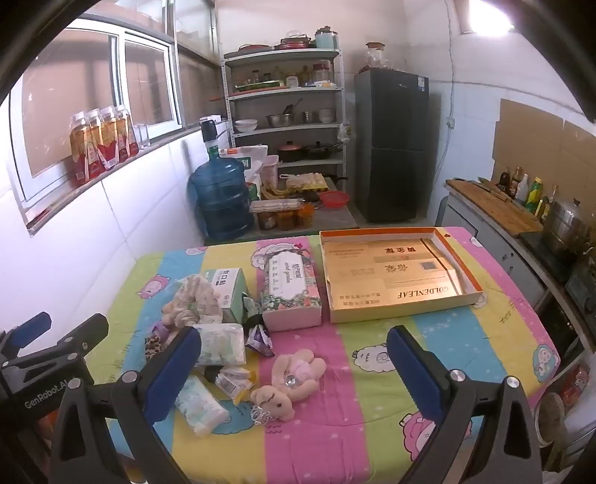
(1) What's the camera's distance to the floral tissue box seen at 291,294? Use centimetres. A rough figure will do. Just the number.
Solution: 33
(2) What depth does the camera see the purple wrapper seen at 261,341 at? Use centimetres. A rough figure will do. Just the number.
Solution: 31
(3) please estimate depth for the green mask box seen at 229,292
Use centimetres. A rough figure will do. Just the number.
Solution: 33
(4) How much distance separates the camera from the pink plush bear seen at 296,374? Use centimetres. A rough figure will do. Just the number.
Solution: 26
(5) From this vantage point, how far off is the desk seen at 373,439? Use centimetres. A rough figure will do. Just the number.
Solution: 20
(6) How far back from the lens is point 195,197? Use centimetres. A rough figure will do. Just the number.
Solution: 105
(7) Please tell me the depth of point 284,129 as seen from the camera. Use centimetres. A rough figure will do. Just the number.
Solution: 175
